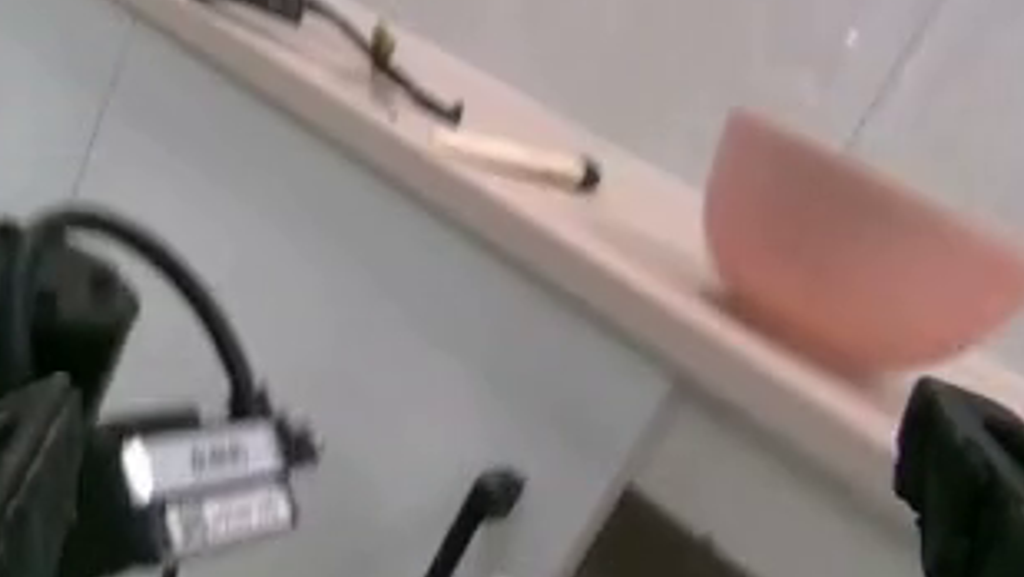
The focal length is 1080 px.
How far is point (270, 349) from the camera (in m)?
0.546
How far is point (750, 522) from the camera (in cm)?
38.8
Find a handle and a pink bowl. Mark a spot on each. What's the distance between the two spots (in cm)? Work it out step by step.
Handle: at (498, 489), depth ≈ 44.6 cm
Pink bowl: at (866, 276), depth ≈ 39.5 cm
Gap across the image ≈ 15.4 cm
Depth gap = 44.6 − 39.5 = 5.1 cm
Straight-line distance = √(gap across the image² + depth gap²) = √(15.4² + 5.1²) = 16.2 cm
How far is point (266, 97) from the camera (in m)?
0.531
